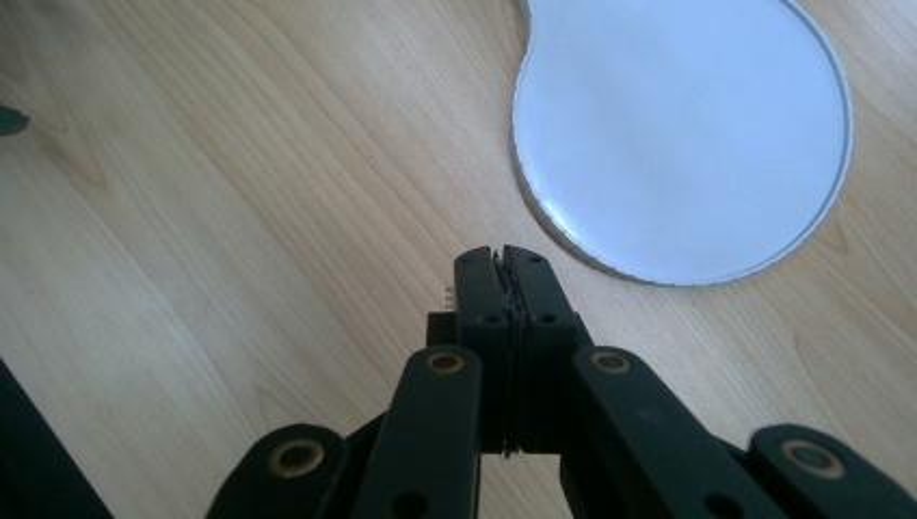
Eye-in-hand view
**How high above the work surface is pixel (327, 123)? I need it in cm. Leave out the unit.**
0.0

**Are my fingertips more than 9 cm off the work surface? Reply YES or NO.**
YES

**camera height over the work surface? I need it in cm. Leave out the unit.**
24.6

